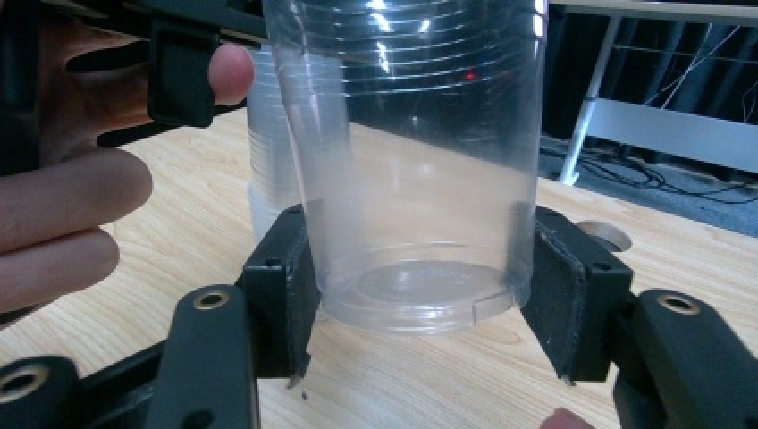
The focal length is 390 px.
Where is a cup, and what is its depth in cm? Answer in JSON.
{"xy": [408, 75], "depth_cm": 6.2}
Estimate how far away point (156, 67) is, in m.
0.112
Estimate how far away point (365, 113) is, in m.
0.064
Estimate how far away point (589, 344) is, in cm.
7.4
